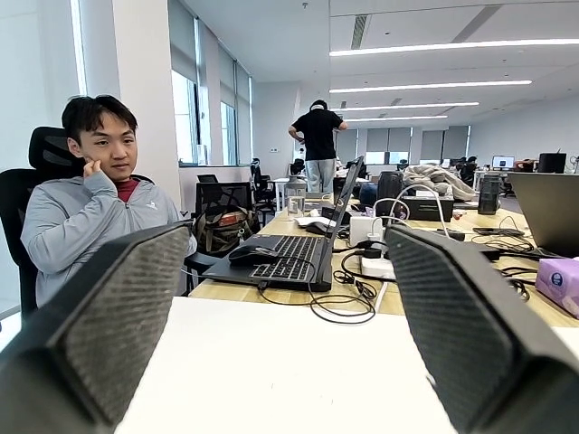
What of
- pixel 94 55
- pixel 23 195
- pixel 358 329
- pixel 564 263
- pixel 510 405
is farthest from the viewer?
pixel 94 55

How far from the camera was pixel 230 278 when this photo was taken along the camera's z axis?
1.822 feet

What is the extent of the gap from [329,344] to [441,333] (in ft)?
1.040

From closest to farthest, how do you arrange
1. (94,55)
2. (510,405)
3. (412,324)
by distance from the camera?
1. (510,405)
2. (412,324)
3. (94,55)

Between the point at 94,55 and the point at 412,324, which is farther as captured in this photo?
the point at 94,55

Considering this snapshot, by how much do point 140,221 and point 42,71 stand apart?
1038mm

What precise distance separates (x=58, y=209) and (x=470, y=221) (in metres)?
1.495

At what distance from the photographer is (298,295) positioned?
50.4cm

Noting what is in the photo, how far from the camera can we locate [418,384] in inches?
11.41

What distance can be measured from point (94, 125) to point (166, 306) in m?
0.938

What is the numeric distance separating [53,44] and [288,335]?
1.661 metres

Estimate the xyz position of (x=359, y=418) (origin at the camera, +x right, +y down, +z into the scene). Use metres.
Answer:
(0.066, 0.177, 0.251)

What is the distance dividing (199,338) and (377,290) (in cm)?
33.2

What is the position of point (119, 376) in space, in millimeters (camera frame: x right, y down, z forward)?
(-38, 35, 62)

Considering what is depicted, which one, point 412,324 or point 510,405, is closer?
point 510,405

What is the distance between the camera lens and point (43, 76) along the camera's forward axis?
1253mm

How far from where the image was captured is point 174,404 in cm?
26.7

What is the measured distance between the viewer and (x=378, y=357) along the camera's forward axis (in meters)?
0.331

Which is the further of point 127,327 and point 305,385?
point 305,385

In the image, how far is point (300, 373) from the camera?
0.305m

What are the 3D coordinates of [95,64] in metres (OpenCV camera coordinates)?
(-0.866, -0.719, 1.232)

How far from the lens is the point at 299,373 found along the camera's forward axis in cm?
30.5

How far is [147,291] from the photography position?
72 mm
